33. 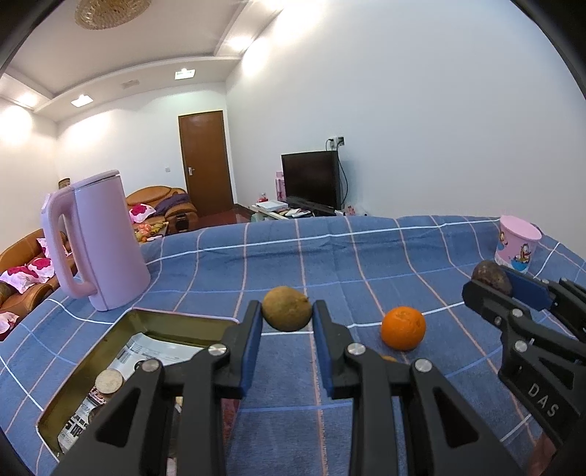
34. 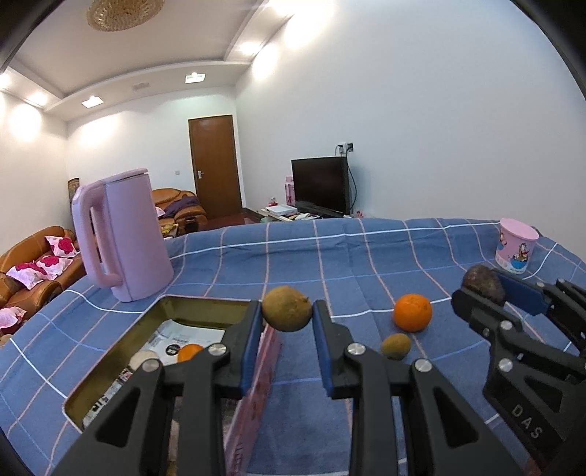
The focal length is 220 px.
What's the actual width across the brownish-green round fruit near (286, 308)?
1.1 in
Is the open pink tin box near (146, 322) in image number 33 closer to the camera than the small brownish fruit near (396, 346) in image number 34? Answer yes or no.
no
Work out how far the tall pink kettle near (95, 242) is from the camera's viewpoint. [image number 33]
9.7 in
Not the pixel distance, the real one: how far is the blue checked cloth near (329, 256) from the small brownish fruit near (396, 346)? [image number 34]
8.6 in
